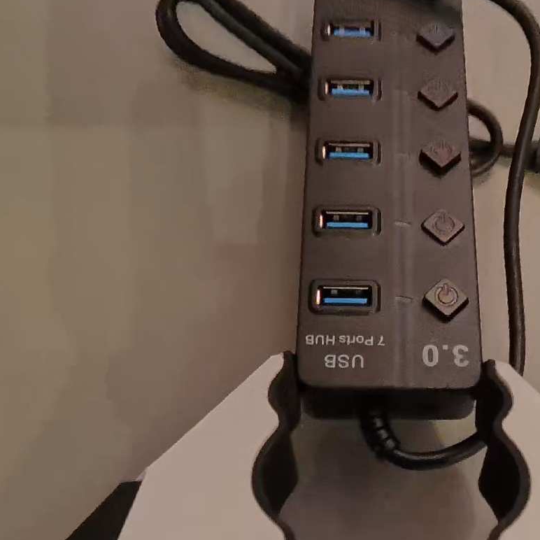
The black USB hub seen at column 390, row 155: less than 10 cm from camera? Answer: no
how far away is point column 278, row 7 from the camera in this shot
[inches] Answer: 9.8 in
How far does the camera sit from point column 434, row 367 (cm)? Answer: 12.8 cm
